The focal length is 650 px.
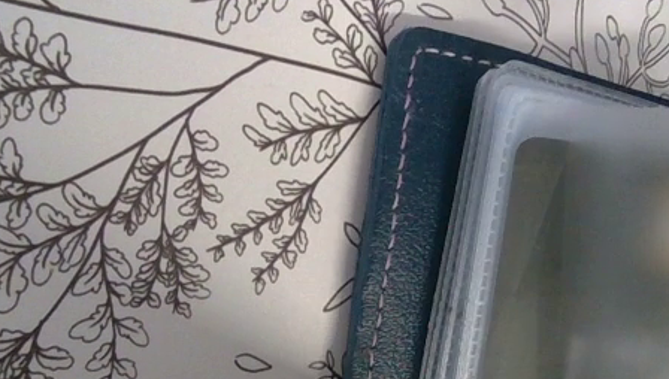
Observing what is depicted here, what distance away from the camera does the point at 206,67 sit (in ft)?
0.28

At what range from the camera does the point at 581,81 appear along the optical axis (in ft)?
0.38

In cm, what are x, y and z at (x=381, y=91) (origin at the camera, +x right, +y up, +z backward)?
(0.7, 1.4, -9.8)

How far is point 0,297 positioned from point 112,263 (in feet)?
0.04

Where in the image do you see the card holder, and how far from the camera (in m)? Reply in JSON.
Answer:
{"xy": [386, 235], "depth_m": 0.096}

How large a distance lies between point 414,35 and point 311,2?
0.053 ft

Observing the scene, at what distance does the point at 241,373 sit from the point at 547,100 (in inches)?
2.34

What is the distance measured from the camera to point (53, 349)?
77 millimetres

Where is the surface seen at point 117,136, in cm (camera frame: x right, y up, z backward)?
(-2.7, 0.6, -8.0)

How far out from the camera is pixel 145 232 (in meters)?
0.08

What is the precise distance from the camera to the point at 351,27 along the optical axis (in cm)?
9.6

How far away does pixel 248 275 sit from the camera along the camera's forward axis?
0.293ft

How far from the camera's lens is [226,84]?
0.286ft

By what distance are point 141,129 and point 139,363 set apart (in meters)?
0.03

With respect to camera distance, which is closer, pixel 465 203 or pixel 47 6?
pixel 47 6

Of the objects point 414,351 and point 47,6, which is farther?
point 414,351

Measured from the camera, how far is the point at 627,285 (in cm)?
9.4
